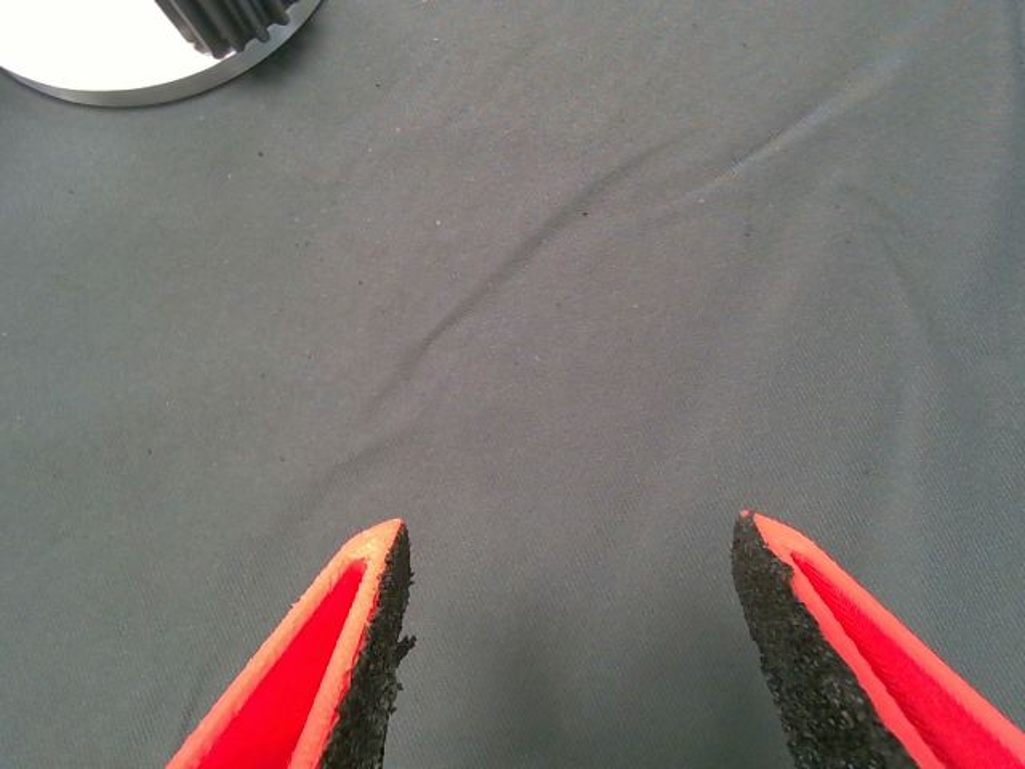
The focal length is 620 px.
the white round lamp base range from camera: 178mm.
